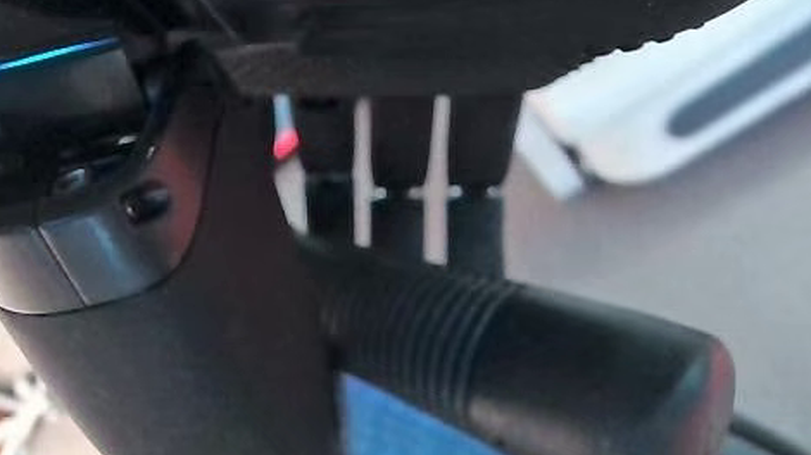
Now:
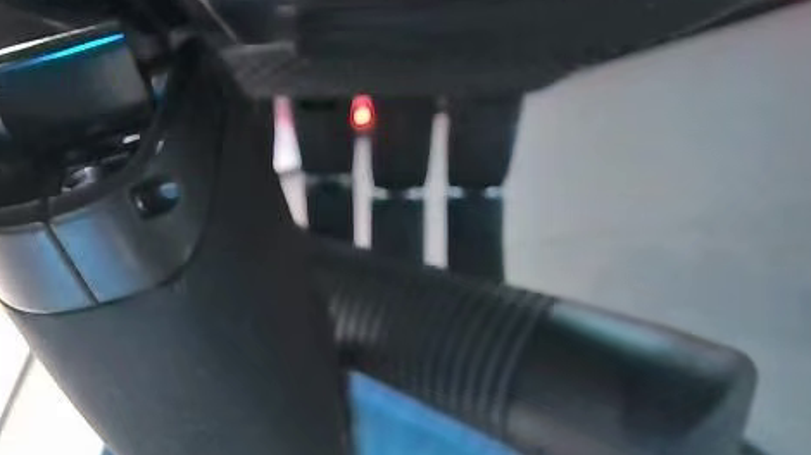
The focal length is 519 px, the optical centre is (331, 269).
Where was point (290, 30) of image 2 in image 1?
on the gripper
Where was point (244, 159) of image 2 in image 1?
on the gripper
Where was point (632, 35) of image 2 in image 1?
on the gripper
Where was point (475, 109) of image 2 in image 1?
on the gripper
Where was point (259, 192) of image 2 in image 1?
on the gripper
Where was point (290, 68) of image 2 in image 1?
on the gripper
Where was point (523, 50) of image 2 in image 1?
on the gripper
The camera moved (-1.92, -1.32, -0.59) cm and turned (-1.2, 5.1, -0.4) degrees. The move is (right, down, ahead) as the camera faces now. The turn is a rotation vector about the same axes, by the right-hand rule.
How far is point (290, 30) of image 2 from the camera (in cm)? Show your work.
Same point in image 1: it moves with the camera, so can't triangulate
Estimated depth ≈ 6.2 cm
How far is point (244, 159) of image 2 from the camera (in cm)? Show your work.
Same point in image 1: it moves with the camera, so can't triangulate
Estimated depth ≈ 6.9 cm
